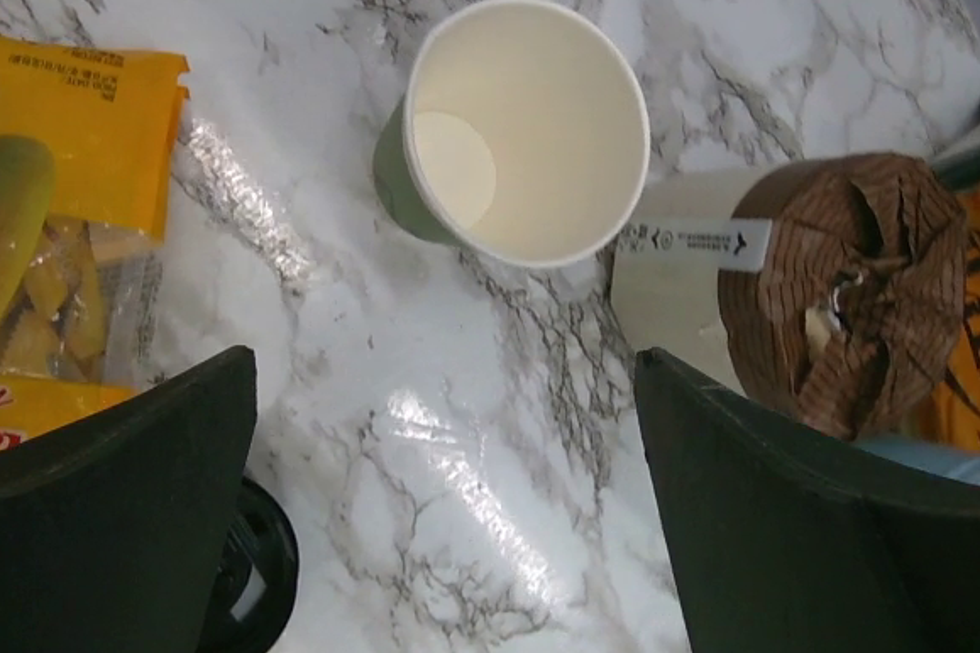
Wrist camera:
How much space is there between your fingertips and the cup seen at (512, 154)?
approx. 181 mm
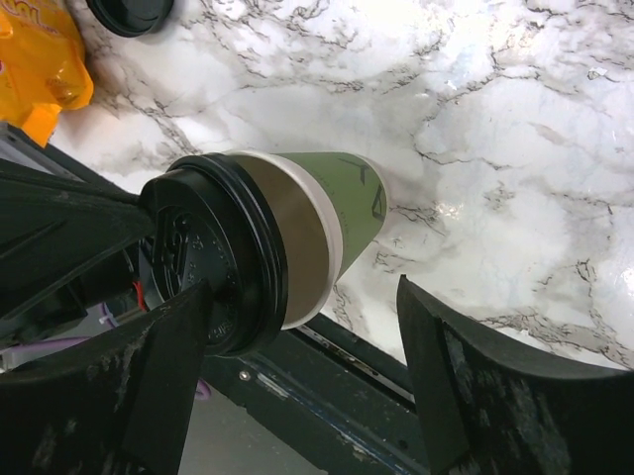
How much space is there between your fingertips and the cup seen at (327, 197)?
approx. 46 mm
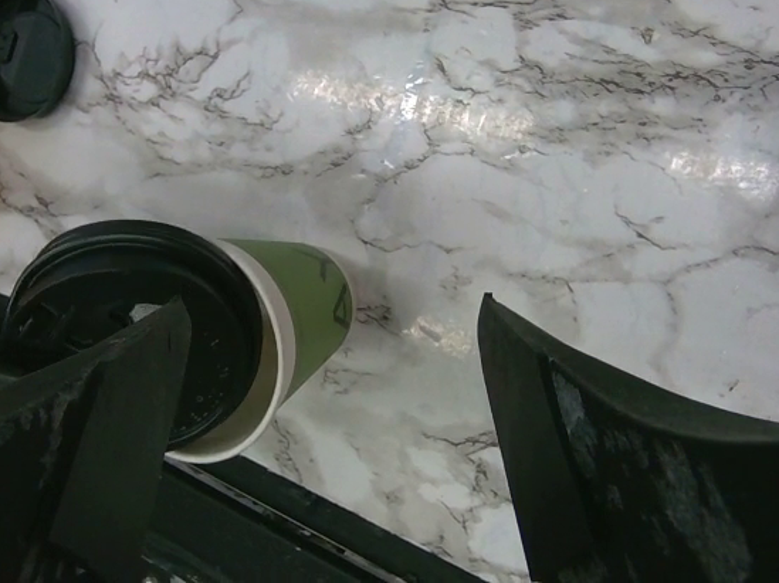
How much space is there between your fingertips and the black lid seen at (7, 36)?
approx. 351 mm
